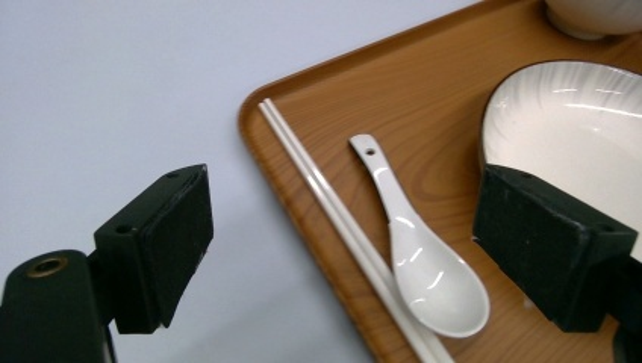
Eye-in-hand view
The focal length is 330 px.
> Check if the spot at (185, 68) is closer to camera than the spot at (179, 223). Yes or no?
no
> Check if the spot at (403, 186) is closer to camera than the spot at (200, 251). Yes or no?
no
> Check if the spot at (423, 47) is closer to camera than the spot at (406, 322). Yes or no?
no
